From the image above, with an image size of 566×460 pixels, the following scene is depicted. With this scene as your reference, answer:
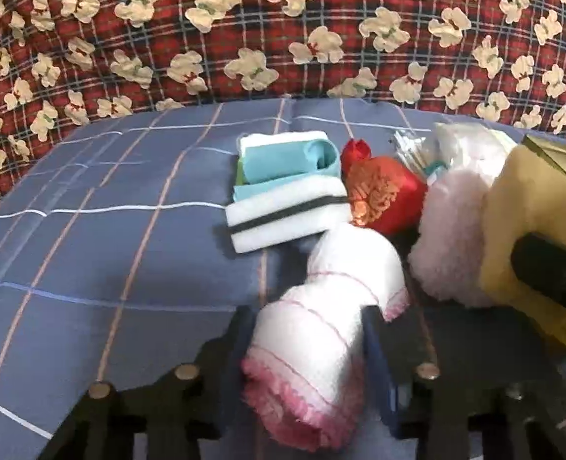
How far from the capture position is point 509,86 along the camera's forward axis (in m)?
0.394

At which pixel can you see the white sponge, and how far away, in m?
(286, 216), 0.163 m

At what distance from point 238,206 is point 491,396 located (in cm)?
14.6

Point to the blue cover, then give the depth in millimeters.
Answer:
[69,271], 183 millimeters

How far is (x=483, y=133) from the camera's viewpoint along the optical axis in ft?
0.610

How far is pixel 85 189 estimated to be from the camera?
0.870 feet

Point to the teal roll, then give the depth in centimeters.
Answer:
[291, 160], 18.7 centimeters

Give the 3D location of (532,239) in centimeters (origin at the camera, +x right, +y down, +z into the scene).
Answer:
(8.3, 0.3, 7.6)

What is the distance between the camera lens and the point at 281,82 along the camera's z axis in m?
0.415

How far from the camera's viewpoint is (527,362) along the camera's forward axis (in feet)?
0.392

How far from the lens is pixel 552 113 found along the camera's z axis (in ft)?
1.327

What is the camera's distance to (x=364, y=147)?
24.5cm

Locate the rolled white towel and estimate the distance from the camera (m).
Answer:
[316,345], 0.095 m

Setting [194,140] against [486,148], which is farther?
[194,140]

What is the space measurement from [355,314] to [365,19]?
1.348ft

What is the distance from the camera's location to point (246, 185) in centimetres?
18.8

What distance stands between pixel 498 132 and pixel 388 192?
18.6cm

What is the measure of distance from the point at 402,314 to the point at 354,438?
0.077 metres

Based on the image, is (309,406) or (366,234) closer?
(309,406)

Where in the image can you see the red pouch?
[383,197]

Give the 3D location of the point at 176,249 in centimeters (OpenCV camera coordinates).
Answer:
(-7.3, 1.3, 19.9)

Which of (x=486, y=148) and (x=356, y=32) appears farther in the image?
(x=356, y=32)
